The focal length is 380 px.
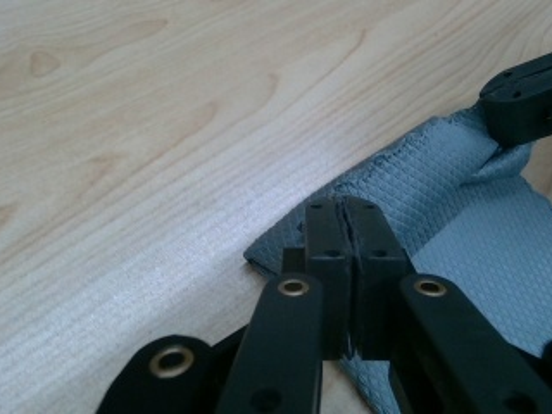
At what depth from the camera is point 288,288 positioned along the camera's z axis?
0.233 feet

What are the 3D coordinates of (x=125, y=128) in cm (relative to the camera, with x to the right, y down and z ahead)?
(-6.0, -3.1, 15.3)

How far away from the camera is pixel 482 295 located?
0.120 meters

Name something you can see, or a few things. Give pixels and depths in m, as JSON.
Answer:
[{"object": "grey cloth", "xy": [487, 259], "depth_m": 0.130}]

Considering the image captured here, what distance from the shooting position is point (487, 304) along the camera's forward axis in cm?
11.8

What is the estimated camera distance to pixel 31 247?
127mm

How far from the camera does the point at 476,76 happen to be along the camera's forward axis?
194 millimetres

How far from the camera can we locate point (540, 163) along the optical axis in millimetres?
169

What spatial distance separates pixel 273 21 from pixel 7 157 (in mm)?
136

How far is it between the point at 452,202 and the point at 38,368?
14.3 centimetres

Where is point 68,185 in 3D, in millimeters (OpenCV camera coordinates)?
(-74, -8, 139)

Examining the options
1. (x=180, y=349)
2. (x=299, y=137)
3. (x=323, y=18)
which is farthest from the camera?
(x=323, y=18)

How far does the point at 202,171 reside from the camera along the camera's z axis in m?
0.148

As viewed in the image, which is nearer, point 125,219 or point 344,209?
point 344,209

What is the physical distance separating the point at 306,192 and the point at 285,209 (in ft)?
0.038

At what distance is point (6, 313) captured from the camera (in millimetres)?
116

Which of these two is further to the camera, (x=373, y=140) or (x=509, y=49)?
(x=509, y=49)

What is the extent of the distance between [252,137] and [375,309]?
0.102 meters
